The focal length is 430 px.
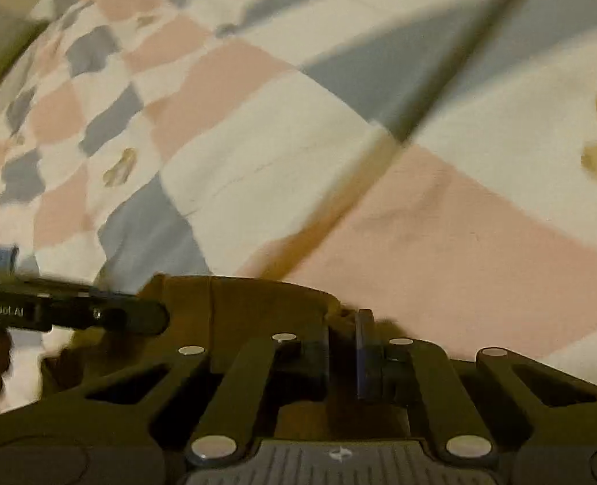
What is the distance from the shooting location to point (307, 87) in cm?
27.4

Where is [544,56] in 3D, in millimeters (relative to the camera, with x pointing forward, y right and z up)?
(176, 122, 94)

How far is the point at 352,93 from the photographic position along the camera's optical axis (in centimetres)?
24.6

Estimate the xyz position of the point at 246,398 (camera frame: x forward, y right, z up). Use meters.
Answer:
(0.075, -0.010, -0.028)

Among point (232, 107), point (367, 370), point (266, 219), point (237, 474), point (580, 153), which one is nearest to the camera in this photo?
point (237, 474)

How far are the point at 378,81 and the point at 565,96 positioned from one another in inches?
4.32

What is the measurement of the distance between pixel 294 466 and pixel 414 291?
125mm

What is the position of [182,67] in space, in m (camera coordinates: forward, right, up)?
(0.447, -0.135, 0.195)

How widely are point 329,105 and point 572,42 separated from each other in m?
0.147

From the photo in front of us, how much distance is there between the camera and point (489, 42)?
0.661ft

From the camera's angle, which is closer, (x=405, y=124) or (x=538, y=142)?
(x=538, y=142)

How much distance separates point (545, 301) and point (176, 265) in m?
0.230

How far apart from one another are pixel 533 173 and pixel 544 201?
0.015 meters

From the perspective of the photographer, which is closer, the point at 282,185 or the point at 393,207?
the point at 393,207

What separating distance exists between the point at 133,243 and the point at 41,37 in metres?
1.077

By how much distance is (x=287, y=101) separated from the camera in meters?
0.280

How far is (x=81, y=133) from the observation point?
0.566 m

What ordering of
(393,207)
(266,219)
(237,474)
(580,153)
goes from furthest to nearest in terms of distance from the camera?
(266,219), (393,207), (580,153), (237,474)

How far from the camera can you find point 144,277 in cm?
31.0

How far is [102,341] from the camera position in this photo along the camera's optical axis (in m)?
0.240

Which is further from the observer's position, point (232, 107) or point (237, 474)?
point (232, 107)

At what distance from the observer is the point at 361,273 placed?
0.628 ft

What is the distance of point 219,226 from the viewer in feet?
0.893
